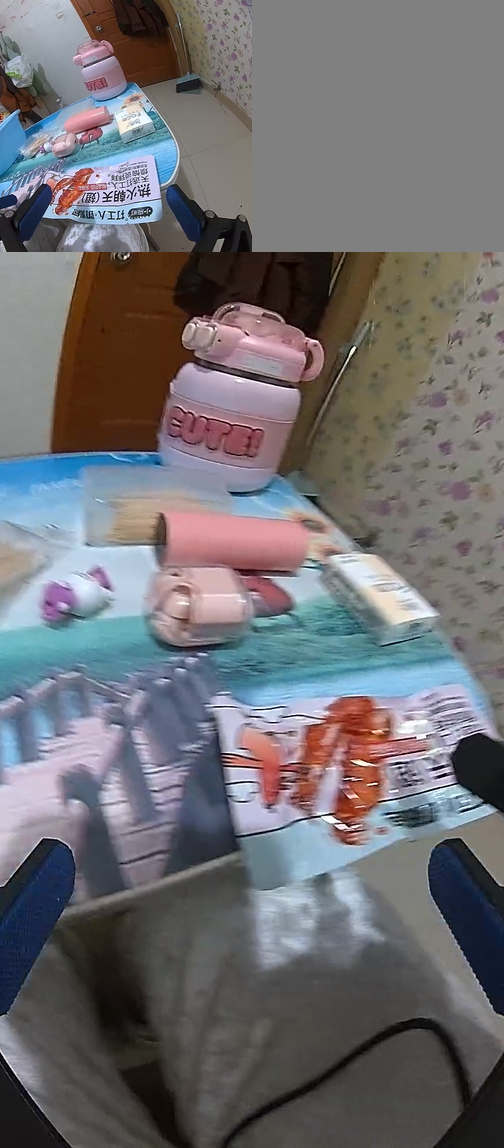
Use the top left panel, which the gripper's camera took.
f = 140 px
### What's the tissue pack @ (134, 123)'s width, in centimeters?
I'd say 4.7 centimeters.

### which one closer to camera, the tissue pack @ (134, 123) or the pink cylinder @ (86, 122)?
The tissue pack is the nearer one.

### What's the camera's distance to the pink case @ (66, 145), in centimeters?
Looks like 21.1 centimeters.

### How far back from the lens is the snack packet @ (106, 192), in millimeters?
Looks like 142 millimeters.

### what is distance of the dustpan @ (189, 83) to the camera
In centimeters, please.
Depth: 111.1 centimeters.

